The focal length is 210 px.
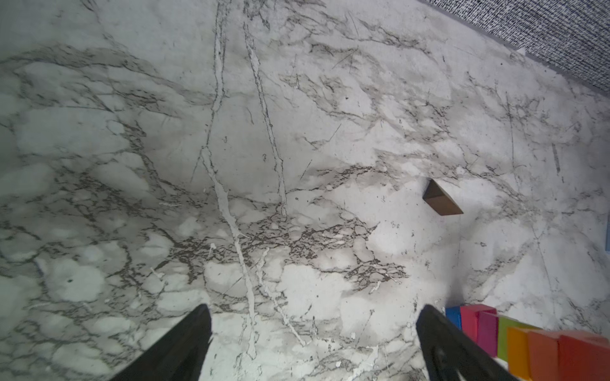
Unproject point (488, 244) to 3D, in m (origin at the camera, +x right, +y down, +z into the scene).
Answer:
(0.206, 0.054, 0.252)

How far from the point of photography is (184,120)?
6.71 inches

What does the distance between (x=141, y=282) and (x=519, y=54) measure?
537 millimetres

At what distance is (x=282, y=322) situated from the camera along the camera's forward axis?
171mm

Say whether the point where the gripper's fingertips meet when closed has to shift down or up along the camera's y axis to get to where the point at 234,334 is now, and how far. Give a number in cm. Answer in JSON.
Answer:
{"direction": "down", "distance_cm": 4.6}

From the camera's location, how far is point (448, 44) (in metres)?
0.281

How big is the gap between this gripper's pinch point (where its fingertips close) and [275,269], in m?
0.087

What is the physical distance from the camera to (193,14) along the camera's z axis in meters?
0.185

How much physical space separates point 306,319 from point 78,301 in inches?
6.07

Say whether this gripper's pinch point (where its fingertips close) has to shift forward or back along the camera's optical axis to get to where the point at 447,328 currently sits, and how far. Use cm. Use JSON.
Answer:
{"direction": "back", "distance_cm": 1.7}

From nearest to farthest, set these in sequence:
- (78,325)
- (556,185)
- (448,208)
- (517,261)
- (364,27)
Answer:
1. (78,325)
2. (448,208)
3. (364,27)
4. (517,261)
5. (556,185)

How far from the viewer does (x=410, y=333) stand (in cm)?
20.4

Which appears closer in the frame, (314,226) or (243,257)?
(243,257)

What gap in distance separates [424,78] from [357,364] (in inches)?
11.67

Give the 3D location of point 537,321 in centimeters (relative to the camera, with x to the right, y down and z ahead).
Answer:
(27.2, 14.4, 25.8)

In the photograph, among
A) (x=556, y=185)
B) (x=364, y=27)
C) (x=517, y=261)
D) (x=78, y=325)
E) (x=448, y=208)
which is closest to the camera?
(x=78, y=325)

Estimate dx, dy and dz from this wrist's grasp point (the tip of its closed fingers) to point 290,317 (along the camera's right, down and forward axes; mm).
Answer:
(-18, 42, 80)

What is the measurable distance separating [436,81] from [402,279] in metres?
0.225

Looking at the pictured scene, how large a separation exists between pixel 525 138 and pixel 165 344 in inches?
17.15

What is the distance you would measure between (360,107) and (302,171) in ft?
0.303

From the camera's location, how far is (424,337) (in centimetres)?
8.7

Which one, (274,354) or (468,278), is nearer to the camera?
(274,354)

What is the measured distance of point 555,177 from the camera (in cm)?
31.1

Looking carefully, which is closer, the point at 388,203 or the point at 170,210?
the point at 170,210

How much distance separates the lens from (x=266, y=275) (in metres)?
0.173

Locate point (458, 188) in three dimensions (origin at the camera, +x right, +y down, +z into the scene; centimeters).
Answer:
(17.0, -0.8, 25.0)

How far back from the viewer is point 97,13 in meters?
0.163
